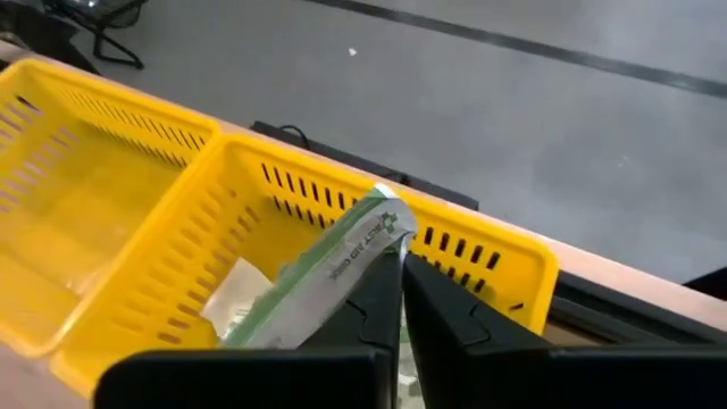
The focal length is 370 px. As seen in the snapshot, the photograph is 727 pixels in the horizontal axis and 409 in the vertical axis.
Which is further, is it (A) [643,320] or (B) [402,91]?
(B) [402,91]

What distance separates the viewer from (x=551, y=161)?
1194 millimetres

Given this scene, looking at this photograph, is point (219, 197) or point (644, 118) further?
point (644, 118)

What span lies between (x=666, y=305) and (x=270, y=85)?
1479mm

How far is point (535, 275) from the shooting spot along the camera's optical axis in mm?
132

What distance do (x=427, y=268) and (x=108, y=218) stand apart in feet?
0.700

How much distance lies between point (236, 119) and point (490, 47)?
1034mm

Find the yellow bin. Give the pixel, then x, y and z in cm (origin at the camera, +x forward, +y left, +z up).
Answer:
(477, 256), at (15.3, -4.4, -2.1)

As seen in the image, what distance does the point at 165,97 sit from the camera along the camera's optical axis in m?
1.453

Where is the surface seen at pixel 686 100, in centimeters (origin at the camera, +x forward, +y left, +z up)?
(126.7, -109.7, 36.5)

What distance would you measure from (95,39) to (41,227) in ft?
5.860

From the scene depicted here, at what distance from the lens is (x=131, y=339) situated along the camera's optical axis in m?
0.151

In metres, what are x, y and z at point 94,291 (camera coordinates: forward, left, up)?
(0.135, 0.102, -0.032)

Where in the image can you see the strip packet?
(384, 223)

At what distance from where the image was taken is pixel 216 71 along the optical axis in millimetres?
1510

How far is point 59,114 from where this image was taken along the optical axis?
0.228 m

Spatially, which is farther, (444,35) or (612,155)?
(444,35)

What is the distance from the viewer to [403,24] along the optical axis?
5.173 feet

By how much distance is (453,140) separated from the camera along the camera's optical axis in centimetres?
126.3

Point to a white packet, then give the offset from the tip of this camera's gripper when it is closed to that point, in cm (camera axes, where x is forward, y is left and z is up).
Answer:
(237, 298), offset (7.1, 7.6, -2.7)
